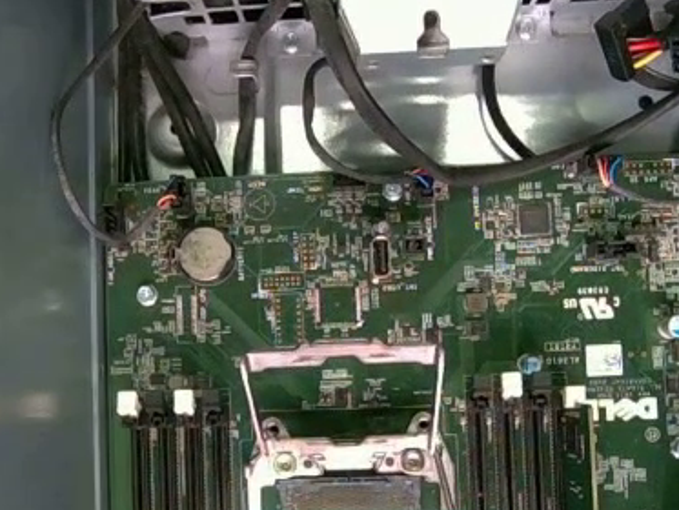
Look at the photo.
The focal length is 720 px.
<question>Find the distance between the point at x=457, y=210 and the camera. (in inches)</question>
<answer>10.8in</answer>
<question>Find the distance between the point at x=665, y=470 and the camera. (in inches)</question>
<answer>10.1in</answer>
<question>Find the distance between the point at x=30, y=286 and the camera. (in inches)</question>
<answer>8.4in</answer>
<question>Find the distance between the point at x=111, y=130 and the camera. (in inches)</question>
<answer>11.6in</answer>
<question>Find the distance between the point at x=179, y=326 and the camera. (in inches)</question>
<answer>10.6in</answer>
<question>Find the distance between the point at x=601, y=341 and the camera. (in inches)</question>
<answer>10.4in</answer>
